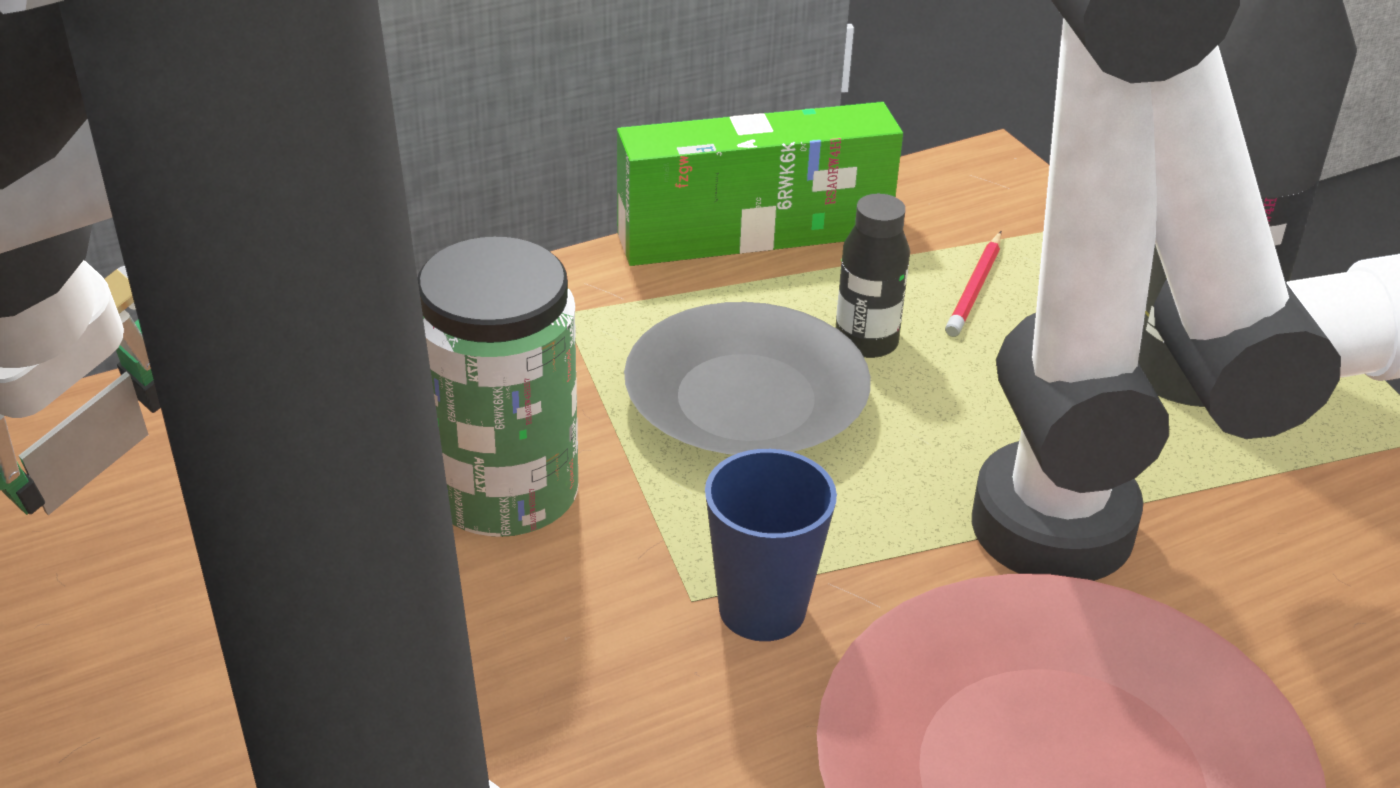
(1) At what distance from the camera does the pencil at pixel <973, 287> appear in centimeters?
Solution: 117 centimeters
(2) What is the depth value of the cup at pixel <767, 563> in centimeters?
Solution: 88 centimeters
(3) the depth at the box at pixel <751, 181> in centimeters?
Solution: 117 centimeters
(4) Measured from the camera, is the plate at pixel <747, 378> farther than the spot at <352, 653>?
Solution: Yes
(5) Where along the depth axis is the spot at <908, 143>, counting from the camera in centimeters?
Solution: 276 centimeters
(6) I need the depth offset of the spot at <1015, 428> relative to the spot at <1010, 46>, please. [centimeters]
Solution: -195 centimeters
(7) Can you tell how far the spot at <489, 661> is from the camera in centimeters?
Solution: 91 centimeters
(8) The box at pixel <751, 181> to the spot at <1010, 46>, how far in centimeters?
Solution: 197 centimeters
